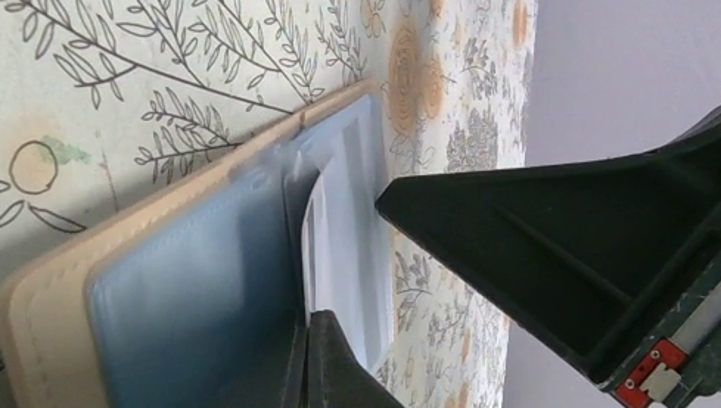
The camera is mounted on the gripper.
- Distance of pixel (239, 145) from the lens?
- 14.2 centimeters
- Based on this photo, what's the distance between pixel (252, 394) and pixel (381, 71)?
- 15.6 centimeters
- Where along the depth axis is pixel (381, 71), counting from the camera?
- 22.6 centimeters
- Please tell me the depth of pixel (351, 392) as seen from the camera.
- 9.2 centimeters
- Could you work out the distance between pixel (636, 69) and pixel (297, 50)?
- 53.0 centimeters
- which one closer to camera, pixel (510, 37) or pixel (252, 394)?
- pixel (252, 394)
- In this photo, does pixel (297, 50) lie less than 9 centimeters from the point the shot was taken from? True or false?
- false
